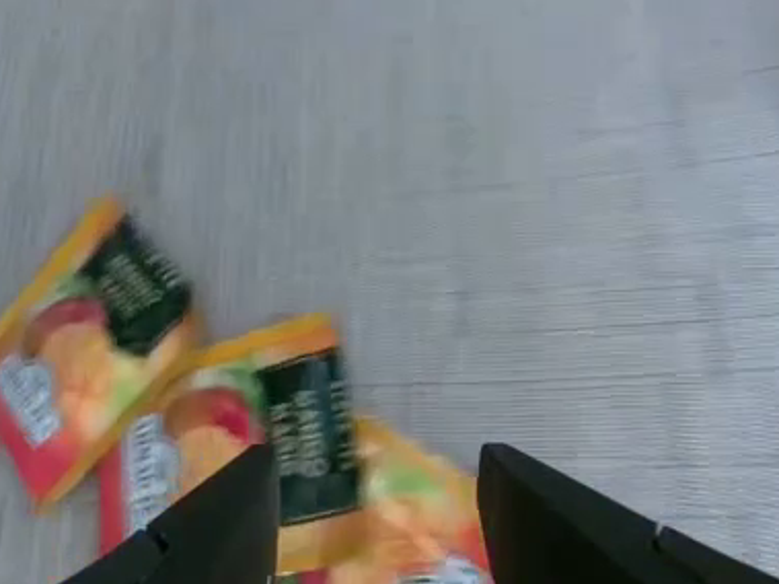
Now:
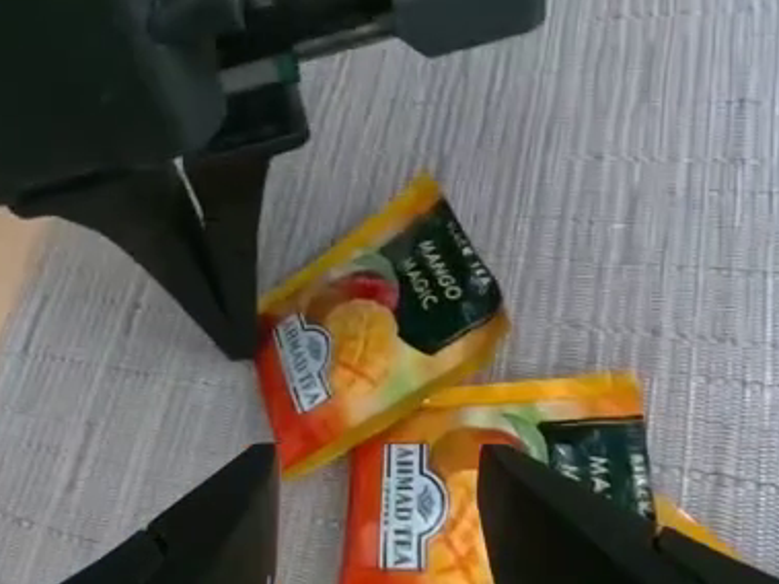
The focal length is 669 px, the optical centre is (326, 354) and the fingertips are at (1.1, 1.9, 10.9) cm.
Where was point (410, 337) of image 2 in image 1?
[123, 346]
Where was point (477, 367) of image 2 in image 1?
[189, 352]
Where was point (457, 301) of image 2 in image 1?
[157, 303]
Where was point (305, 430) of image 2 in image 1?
[45, 462]
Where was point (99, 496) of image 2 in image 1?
out of view
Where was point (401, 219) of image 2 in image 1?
[90, 242]
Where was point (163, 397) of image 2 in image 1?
out of view
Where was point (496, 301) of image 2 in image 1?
[188, 295]
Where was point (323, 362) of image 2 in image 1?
[49, 392]
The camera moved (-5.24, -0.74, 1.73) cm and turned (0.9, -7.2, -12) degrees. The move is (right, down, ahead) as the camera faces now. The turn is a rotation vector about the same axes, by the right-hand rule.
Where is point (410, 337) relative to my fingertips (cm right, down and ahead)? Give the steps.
In image 1: (123, 346)
Lens distortion: small
Corrected for the turn = (123, 346) rotated by (-0.9, 7.2, 12) degrees = (216, 324)
Parallax in x = 216 − 410 = -194 px
Pixels from centre = 216 − 326 = -110 px
Depth = (focal length × move right − pixels from centre × move ahead) / parallax = (669 × (-5.24) − (-110) × 1.73) / (-194) = (-3505.56 − (-190.3)) / (-194) = -3315.26 / (-194) = 17.1 cm
Right of the camera = (x − centre x) × depth / focal length = (410 − 326) × 17.1 / 669 = 2.1 cm
Down from the camera = (y − centre y) × depth / focal length = (337 − 354) × 17.1 / 669 = -0.4 cm
From the fingertips = (right, down, depth) − fingertips = (2.1, -0.4, 17.1) − (1.1, 1.9, 10.9) = (1.0, -2.3, 6.2) cm
Would the fingertips close on that exact spot? no
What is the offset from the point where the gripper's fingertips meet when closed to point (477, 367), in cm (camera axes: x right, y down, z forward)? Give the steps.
In image 1: (189, 352)
Lens distortion: small
Corrected for the turn = (189, 352) rotated by (-0.9, 7.2, 12) degrees = (277, 343)
Parallax in x = 277 − 477 = -200 px
Pixels from centre = 277 − 326 = -49 px
Depth = (focal length × move right − pixels from centre × move ahead) / parallax = (669 × (-5.24) − (-49) × 1.73) / (-200) = (-3505.56 − (-84.77)) / (-200) = -3420.79 / (-200) = 17.1 cm
Right of the camera = (x − centre x) × depth / focal length = (477 − 326) × 17.1 / 669 = 3.9 cm
Down from the camera = (y − centre y) × depth / focal length = (367 − 354) × 17.1 / 669 = 0.3 cm
From the fingertips = (right, down, depth) − fingertips = (3.9, 0.3, 17.1) − (1.1, 1.9, 10.9) = (2.8, -1.6, 6.2) cm
Would the fingertips close on that exact spot? no
